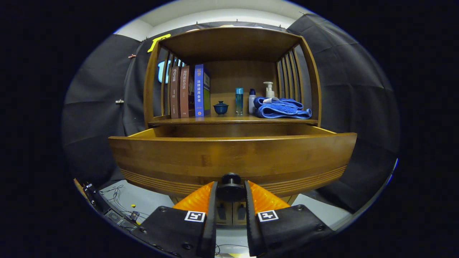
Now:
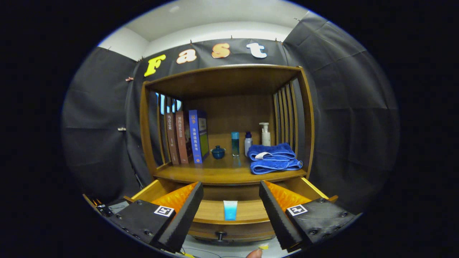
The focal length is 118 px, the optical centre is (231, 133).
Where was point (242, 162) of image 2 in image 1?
[246, 115]
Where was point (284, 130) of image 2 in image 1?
[288, 90]
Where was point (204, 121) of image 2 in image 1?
[208, 79]
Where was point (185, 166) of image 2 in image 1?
[185, 118]
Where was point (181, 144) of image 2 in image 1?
[183, 96]
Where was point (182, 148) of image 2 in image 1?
[184, 100]
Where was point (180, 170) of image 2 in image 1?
[180, 119]
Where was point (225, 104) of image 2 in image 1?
[230, 67]
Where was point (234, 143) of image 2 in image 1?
[238, 98]
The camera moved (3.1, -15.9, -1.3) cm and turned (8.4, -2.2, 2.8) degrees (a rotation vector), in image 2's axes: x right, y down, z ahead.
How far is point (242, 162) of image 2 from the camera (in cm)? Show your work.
Match in image 1: (246, 115)
Lens distortion: too large to triangulate
Estimated depth ~ 48.8 cm
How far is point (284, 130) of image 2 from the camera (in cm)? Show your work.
Match in image 1: (288, 90)
Lens distortion: too large to triangulate
Estimated depth ~ 49.6 cm
